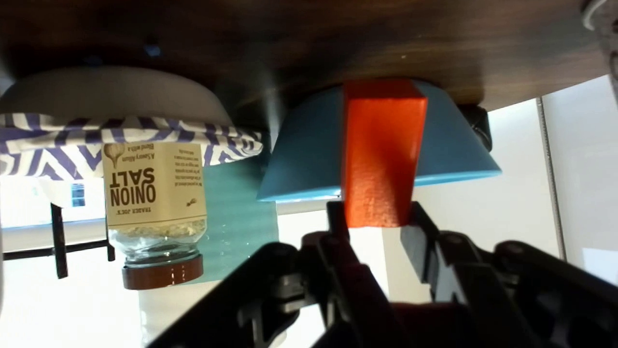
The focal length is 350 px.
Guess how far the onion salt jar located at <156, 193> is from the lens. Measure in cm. I'd say 18.9 cm.
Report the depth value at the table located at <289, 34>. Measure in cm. Maybe 15.0 cm.
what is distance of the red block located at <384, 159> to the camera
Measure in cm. That's 14.6 cm.
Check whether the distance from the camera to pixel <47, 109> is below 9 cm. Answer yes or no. No.
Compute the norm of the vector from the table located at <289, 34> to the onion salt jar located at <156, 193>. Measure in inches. My estimate is 4.2 in.
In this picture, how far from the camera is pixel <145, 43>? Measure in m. That's 0.146 m.
